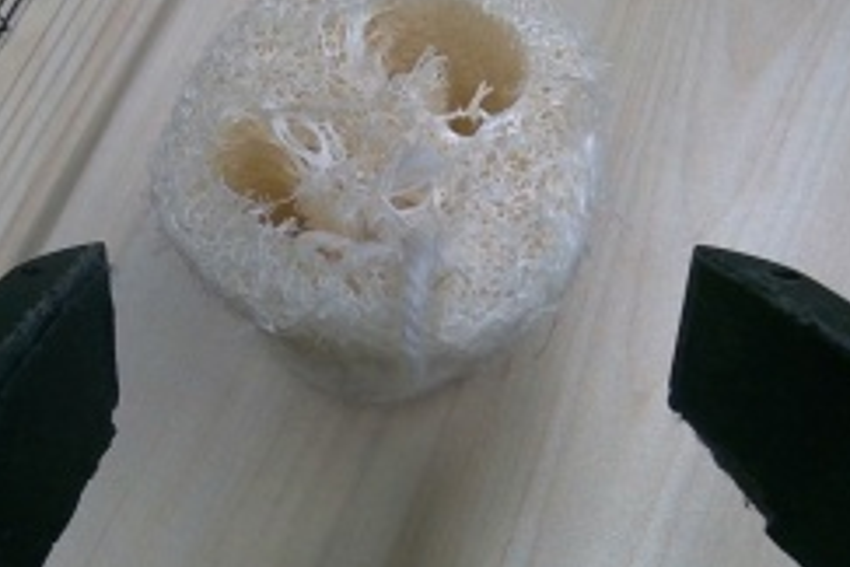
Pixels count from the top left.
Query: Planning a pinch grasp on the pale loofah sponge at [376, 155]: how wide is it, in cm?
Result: 6cm
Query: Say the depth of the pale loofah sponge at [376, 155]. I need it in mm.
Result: 99mm
